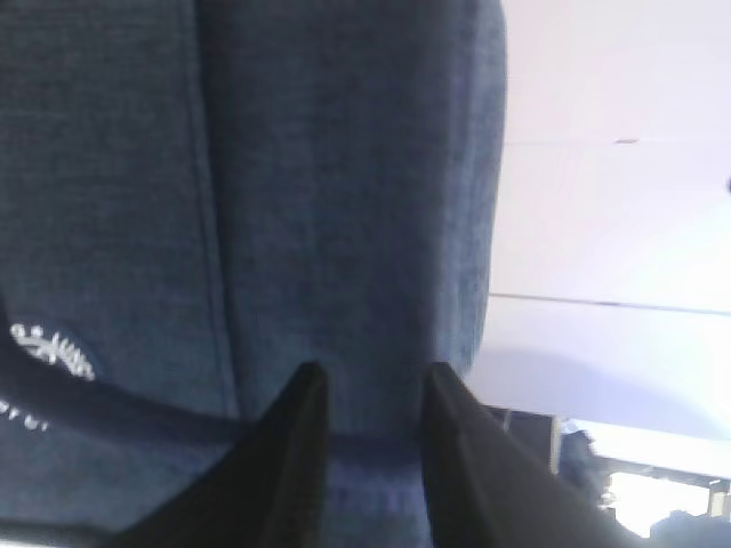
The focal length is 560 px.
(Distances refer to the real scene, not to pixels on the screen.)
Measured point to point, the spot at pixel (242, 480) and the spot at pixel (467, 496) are 3.1 cm apart.
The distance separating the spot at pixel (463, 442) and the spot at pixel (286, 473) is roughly 2.7 cm.
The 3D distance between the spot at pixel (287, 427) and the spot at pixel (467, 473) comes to 2.8 cm.
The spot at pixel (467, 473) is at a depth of 7.9 cm.
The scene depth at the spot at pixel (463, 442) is 8.6 cm.
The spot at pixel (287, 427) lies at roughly 8.8 cm from the camera.
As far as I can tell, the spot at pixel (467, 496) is 7.8 cm from the camera.
